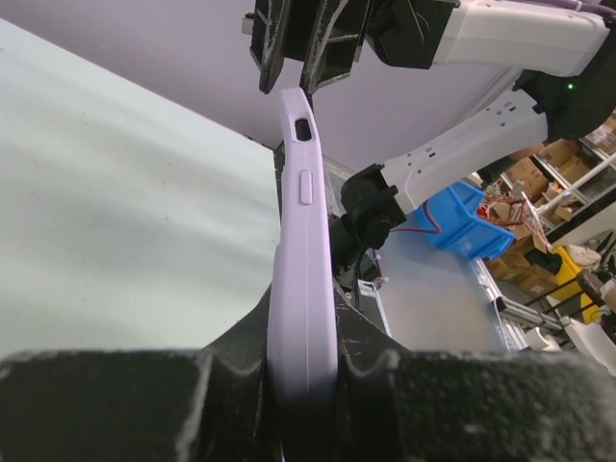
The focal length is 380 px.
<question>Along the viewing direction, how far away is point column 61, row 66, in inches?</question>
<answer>20.2 inches.</answer>
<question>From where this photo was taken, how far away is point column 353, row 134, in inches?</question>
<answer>It's 32.0 inches away.</answer>
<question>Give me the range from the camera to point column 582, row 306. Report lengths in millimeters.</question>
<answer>It's roughly 3033 millimeters from the lens.</answer>
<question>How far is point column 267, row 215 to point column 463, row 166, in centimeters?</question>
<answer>Around 28.1 centimeters.</answer>
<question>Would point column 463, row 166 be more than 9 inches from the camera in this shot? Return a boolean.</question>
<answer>True</answer>
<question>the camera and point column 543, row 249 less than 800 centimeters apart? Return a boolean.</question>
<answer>True</answer>
